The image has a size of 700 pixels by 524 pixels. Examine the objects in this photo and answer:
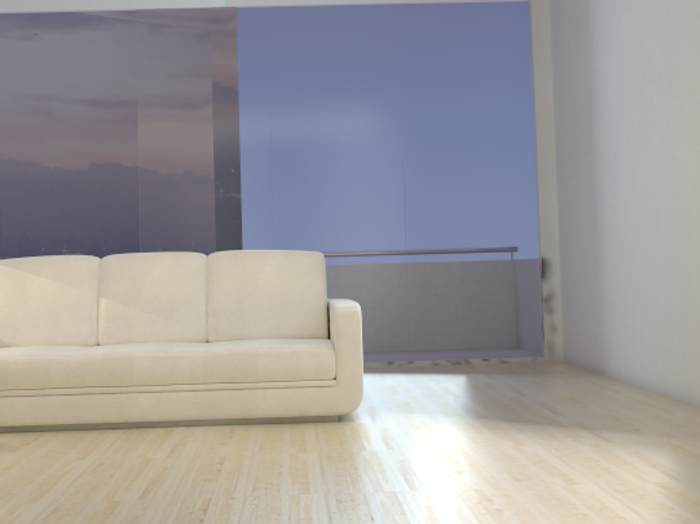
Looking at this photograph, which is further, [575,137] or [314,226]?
[314,226]

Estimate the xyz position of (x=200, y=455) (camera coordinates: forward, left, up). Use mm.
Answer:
(4885, 605, -783)

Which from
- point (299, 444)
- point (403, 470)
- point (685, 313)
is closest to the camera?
point (403, 470)

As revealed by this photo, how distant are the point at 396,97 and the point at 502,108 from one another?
2.64ft

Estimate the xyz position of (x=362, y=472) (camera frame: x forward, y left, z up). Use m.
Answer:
(4.40, -0.05, -0.76)

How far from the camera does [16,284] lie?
6.37 m

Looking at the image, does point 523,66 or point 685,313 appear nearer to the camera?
point 685,313

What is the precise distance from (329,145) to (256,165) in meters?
0.57

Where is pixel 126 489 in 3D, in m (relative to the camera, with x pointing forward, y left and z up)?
(4.16, 0.77, -0.78)

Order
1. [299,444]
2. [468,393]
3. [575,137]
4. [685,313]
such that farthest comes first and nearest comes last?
1. [575,137]
2. [468,393]
3. [685,313]
4. [299,444]

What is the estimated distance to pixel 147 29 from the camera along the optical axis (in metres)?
8.94

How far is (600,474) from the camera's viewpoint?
4216 millimetres

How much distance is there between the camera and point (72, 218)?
47.7 feet

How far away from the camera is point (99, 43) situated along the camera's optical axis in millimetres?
14848

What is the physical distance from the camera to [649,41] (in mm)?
6606

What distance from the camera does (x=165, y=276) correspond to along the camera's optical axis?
6.41 meters

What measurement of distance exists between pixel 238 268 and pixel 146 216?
2677mm

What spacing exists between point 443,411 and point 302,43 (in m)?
3.82

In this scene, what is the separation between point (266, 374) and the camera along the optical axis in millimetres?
5797

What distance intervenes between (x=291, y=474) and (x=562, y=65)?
5140 mm

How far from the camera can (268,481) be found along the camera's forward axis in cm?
425

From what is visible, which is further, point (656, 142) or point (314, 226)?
point (314, 226)

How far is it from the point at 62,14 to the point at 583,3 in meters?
8.34
